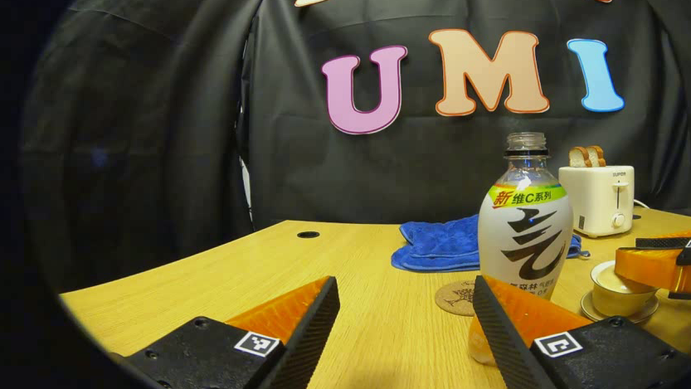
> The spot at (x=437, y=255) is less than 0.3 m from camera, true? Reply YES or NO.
NO
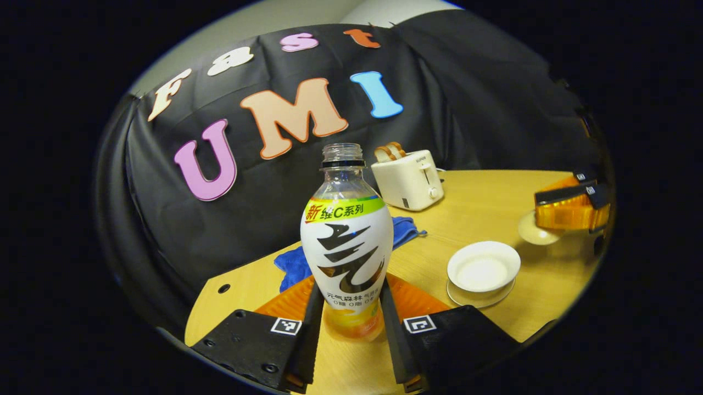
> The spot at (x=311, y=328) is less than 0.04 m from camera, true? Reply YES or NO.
NO
